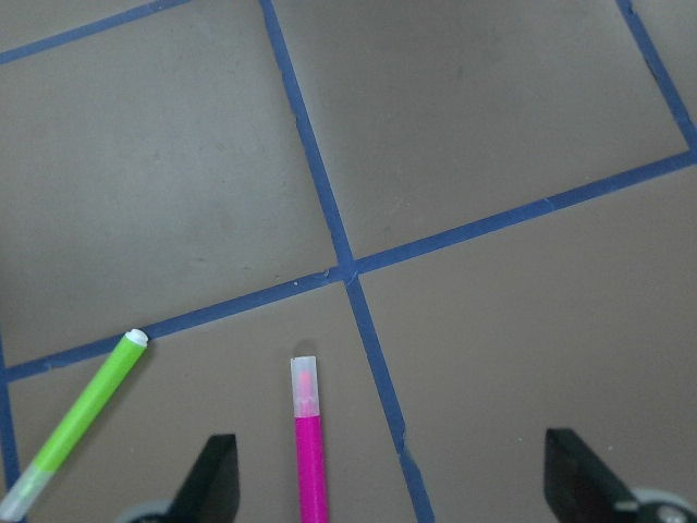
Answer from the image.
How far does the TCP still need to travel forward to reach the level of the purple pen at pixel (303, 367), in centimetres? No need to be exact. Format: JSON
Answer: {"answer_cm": 15}
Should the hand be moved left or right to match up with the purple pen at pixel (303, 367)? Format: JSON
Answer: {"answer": "left"}
